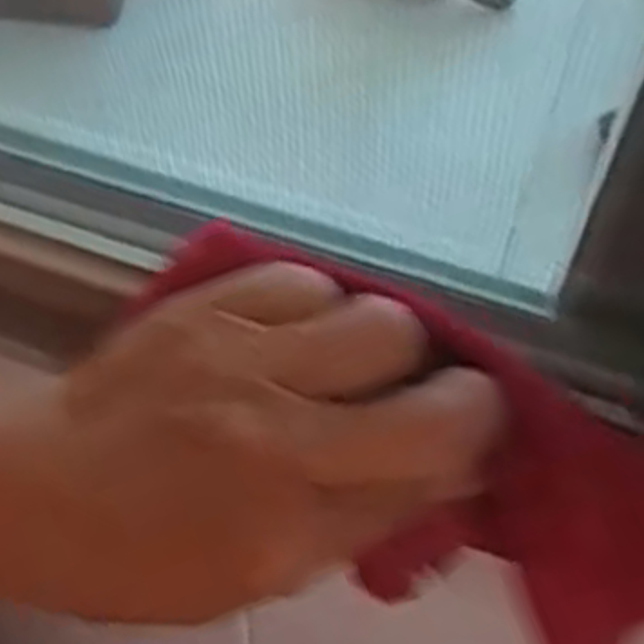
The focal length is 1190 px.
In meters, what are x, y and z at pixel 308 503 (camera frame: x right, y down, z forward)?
(-0.003, 0.039, 0.257)

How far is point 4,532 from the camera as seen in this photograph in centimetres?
27.7

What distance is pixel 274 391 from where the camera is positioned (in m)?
0.26

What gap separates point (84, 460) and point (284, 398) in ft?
0.17

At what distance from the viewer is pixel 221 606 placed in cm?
27.8

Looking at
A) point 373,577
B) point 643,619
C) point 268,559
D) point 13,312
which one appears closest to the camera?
point 268,559

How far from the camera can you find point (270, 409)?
0.853 feet

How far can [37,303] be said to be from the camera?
1.122 feet

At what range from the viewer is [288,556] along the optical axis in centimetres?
26.1

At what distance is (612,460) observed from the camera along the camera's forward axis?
291 millimetres

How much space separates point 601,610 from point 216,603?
10.7 cm

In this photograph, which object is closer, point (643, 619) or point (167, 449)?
point (167, 449)

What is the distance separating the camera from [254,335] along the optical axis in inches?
10.66

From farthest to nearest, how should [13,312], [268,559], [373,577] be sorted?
1. [373,577]
2. [13,312]
3. [268,559]

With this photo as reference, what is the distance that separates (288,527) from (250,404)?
2.8cm

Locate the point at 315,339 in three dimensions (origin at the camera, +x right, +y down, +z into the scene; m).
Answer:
(-0.002, 0.004, 0.269)

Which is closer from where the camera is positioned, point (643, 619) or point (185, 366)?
point (185, 366)

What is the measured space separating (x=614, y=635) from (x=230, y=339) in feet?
0.45

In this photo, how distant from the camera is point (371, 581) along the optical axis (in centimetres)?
39.9

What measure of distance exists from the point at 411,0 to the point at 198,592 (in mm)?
316

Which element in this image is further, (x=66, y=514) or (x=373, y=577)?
(x=373, y=577)

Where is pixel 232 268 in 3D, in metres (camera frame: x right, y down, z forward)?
(-0.022, -0.013, 0.287)
